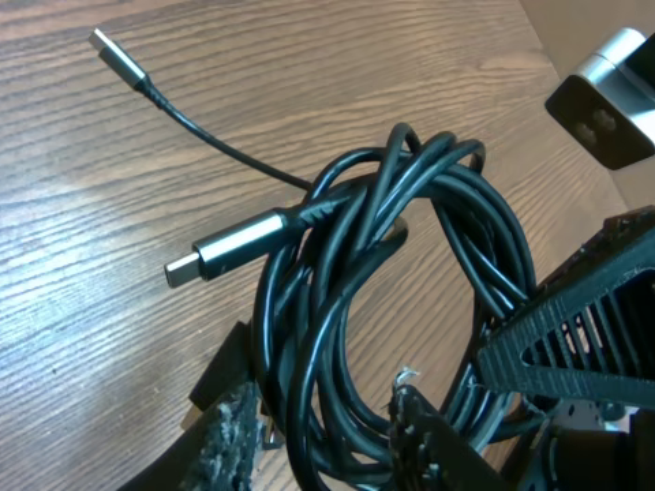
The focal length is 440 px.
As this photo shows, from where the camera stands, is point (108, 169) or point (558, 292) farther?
point (108, 169)

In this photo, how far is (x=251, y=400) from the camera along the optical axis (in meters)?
0.089

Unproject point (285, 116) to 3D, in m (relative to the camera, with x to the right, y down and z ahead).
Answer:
(-0.035, -0.108, 0.374)

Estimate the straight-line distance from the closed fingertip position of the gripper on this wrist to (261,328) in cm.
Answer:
2.4

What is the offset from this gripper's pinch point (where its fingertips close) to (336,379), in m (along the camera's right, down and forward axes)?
(0.003, 0.002, 0.024)

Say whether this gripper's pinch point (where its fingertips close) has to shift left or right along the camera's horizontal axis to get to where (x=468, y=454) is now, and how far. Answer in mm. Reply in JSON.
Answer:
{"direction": "right", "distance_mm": 20}

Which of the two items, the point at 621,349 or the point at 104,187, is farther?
the point at 104,187

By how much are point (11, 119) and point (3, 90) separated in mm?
18

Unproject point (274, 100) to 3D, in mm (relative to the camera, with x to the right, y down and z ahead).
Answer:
(-44, -122, 372)

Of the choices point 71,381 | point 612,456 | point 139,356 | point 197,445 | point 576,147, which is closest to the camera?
point 197,445

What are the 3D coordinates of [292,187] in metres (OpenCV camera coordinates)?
(-0.028, -0.046, 0.356)

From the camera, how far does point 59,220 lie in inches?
9.90

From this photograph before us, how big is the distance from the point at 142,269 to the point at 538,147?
574 millimetres

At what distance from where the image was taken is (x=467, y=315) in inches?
17.17

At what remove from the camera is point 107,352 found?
0.809 ft

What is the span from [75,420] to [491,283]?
21.7 cm

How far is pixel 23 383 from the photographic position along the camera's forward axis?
0.221 m

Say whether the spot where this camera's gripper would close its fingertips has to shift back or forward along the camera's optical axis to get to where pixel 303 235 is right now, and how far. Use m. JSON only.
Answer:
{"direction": "forward", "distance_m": 0.020}

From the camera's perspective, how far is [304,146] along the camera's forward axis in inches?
14.79

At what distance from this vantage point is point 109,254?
0.262m

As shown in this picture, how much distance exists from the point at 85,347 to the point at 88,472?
6.4 cm

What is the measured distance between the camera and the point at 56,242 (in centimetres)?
24.7

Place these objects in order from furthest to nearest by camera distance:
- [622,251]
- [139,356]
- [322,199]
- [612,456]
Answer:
[612,456], [139,356], [622,251], [322,199]

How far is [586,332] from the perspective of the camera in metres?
0.144

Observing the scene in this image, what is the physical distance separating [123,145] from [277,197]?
113 millimetres

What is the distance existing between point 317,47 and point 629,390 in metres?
0.384

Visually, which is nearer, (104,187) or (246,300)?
(104,187)
